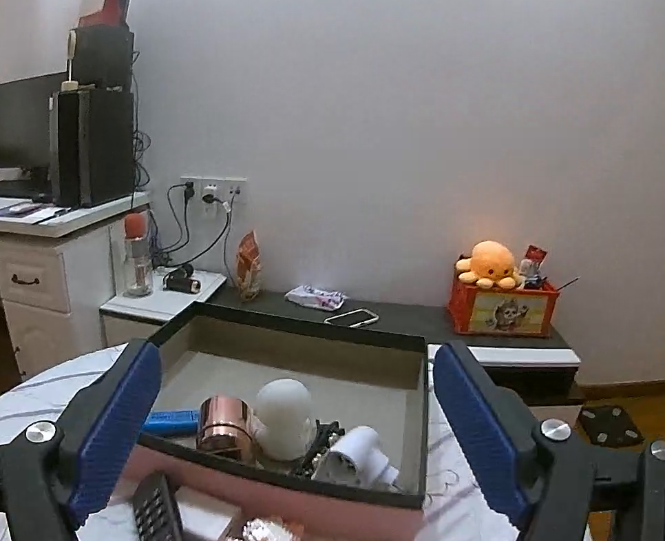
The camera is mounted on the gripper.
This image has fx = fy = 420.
Input: How far off is the copper cylinder at (x=223, y=426) from whoever took this picture?
Output: 309 mm
Input: Work out how much farther pixel (x=612, y=368) lies from the camera than pixel (x=120, y=187) does.
Output: 225 mm
Input: Tell me if the pink box at (x=337, y=510) is nearer to the camera than 100 mm. Write 1 for yes and 0 for no.
Output: 0
Input: Distance of pixel (x=608, y=365) from the lens?
Output: 1472 mm
Input: Which of pixel (x=423, y=416) and the white plug at (x=357, y=455) is at the front, depth-wise?
Output: The white plug at (x=357, y=455)
